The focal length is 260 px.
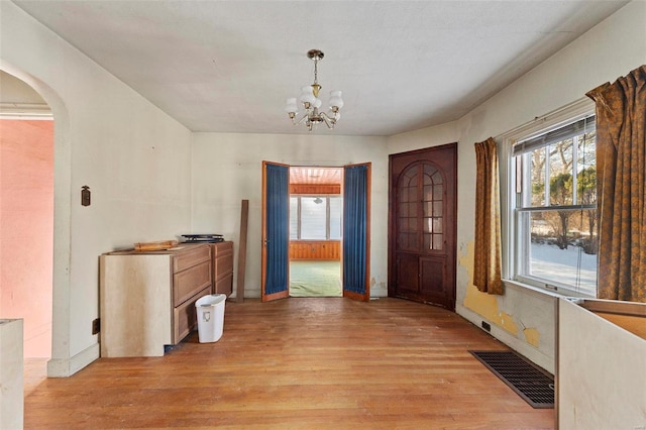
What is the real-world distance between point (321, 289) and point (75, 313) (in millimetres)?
3514

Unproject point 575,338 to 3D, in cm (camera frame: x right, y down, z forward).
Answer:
(117, 57, 118)

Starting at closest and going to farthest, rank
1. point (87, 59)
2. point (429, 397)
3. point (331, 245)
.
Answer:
point (429, 397) < point (87, 59) < point (331, 245)

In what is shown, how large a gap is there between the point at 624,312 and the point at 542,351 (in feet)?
4.79

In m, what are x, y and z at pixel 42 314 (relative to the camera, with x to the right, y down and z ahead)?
(-3.03, 1.07, 2.77)

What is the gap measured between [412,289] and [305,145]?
3014 millimetres

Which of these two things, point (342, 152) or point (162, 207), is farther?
point (342, 152)

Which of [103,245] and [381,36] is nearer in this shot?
[381,36]

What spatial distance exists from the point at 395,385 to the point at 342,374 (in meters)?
0.42

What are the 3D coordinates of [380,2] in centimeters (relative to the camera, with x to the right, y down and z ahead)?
(37, -139, 167)

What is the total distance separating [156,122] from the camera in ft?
10.9

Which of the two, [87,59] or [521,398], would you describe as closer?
[521,398]

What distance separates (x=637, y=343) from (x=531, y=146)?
7.46 feet

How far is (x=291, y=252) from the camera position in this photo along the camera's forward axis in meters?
8.57

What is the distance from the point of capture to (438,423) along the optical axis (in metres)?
1.66

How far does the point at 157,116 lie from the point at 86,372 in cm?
288

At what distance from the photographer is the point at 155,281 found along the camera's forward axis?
2.42 metres

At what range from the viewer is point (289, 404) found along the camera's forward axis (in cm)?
181

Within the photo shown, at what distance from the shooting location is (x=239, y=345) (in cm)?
265

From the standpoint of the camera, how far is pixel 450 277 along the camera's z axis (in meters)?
3.75

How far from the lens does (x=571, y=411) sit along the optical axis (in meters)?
1.21

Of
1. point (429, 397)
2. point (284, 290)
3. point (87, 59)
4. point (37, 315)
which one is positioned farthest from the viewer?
point (284, 290)

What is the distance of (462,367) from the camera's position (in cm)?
228
